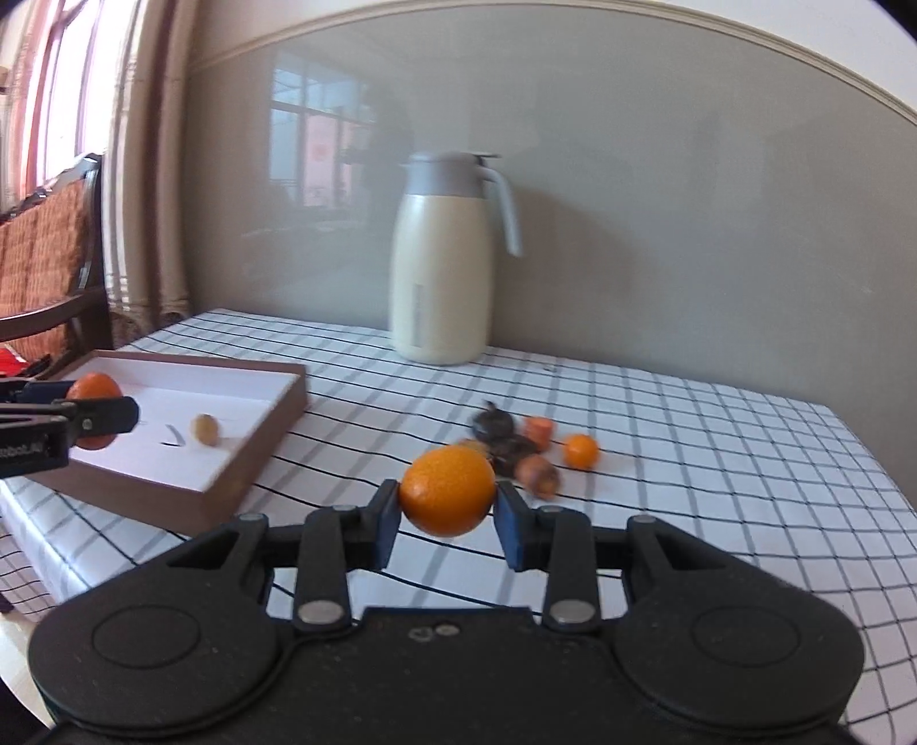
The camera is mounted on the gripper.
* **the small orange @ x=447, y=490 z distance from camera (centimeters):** 13.0
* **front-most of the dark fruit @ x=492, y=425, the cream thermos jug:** dark fruit
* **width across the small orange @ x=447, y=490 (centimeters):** 2.9
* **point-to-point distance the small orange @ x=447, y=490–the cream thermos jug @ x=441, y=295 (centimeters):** 41.9
